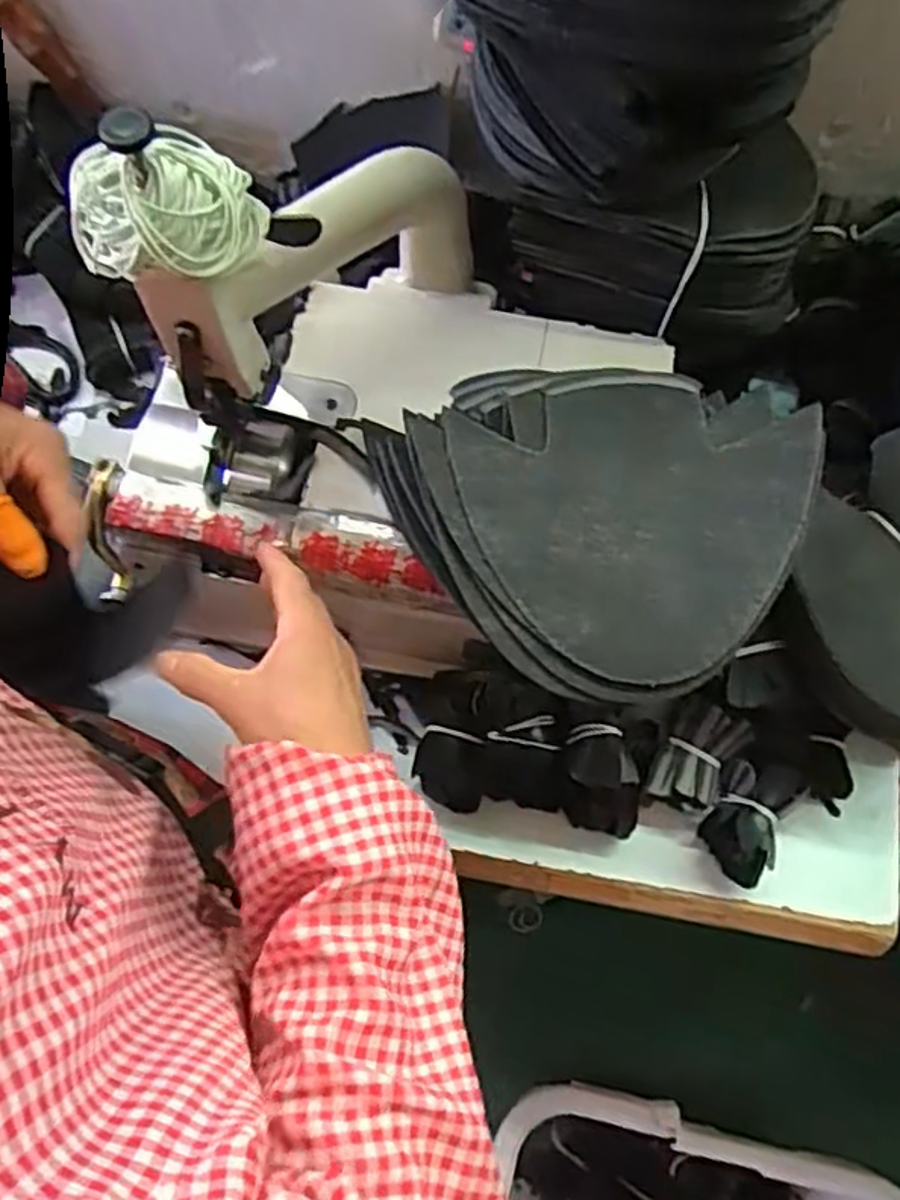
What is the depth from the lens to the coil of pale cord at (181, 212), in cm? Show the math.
Edges: (69, 212), (270, 212)
Physical span across the line of sight ≈ 9.3 cm
Apparent span = 270 - 69 = 201 px
Focal length ≈ 870 px
Depth = focal length × physical span / apparent span = 870 × 9.3 / 201 = 40.3 cm
